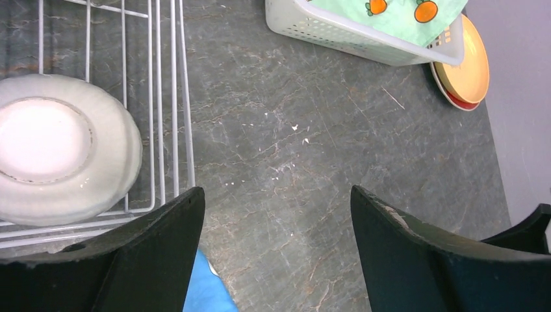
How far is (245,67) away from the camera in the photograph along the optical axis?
35.8cm

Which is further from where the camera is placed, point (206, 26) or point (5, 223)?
point (206, 26)

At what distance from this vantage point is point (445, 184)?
560 millimetres

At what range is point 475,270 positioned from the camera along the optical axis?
0.174 ft

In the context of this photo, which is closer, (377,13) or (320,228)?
(320,228)

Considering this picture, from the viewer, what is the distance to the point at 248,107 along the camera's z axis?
0.35 meters

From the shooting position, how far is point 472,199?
60.6 centimetres

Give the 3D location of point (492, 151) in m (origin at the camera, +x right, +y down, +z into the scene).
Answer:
(0.523, -0.013, 0.685)

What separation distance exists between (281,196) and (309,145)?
0.09 meters

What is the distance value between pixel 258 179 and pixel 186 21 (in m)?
0.20

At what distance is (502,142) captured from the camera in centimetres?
70.4

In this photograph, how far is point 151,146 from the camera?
28.7 centimetres

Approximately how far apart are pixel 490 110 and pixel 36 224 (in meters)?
0.90

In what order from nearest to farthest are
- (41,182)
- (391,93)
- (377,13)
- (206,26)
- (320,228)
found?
(41,182) < (206,26) < (320,228) < (377,13) < (391,93)

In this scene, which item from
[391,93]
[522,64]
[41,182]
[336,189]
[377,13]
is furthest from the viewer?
[522,64]

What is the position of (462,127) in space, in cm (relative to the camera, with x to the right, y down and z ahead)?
(40.8, -6.5, 62.4)

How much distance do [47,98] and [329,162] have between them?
1.056 feet

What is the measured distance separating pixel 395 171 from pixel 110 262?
48.1cm

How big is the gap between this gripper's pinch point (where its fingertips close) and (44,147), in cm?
14.7

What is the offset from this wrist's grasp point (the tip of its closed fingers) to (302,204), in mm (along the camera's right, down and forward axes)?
(32, 45, 226)

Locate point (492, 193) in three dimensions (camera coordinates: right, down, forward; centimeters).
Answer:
(50.2, 8.6, 65.7)

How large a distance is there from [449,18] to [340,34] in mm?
226

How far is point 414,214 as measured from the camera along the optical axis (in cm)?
49.6

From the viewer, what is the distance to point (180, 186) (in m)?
0.30

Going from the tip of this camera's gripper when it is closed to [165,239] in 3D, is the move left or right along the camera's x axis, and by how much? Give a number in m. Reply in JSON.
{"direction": "left", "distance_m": 0.037}

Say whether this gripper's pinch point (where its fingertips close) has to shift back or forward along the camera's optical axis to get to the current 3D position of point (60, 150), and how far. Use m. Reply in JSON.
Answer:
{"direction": "forward", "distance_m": 0.026}

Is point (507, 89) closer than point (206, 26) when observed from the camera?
No
